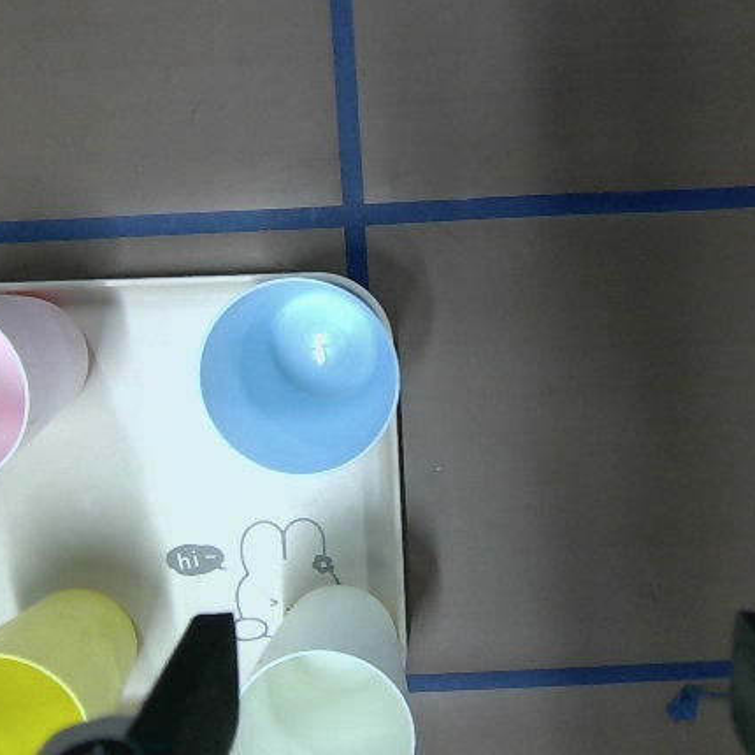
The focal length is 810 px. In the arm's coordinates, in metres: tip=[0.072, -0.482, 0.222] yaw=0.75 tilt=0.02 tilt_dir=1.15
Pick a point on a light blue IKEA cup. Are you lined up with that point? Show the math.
Light blue IKEA cup: at (297, 369)
Going straight down, the gripper lands at: (451, 402)
Gap right in the picture: about -0.074 m
Gap up in the picture: about 0.019 m
Picture right, in the arm's axes = (cos(yaw), sin(yaw)) = (cos(0.75), sin(0.75)) = (0.732, 0.682)
Picture up, in the arm's axes = (-sin(yaw), cos(yaw)) = (-0.682, 0.732)
Move = gap right * picture right + gap up * picture up = -0.074 * (0.732, 0.682) + 0.019 * (-0.682, 0.732) = (-0.067, -0.037) m
Goal = tip + move = (0.072, -0.482) + (-0.067, -0.037) = (0.005, -0.519) m
Distance to move = sqrt((-0.067)^2 + (-0.037)^2) = 0.077 m
Lined up (within 0.02 m)? 0.077 >= 0.02, so no
